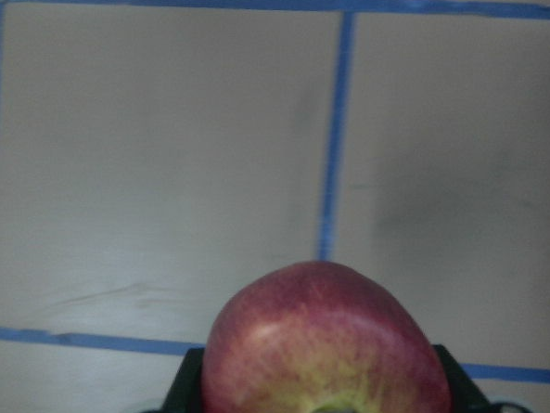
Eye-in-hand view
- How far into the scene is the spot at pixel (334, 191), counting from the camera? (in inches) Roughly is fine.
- 12 inches.
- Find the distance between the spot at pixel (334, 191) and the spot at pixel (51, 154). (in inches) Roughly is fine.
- 8 inches.
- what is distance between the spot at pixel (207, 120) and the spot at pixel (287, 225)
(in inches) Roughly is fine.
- 4 inches.
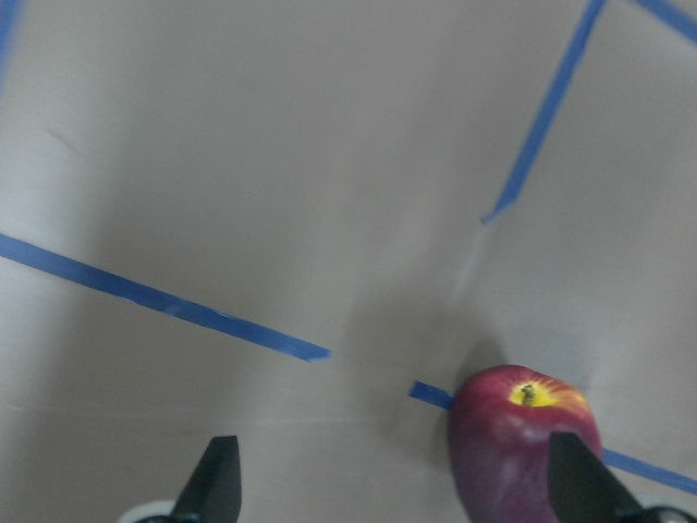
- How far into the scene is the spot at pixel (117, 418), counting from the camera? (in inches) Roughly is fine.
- 11 inches.
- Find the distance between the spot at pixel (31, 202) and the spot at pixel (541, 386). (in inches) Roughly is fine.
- 12 inches.
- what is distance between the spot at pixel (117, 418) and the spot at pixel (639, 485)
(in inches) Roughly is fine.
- 14 inches.
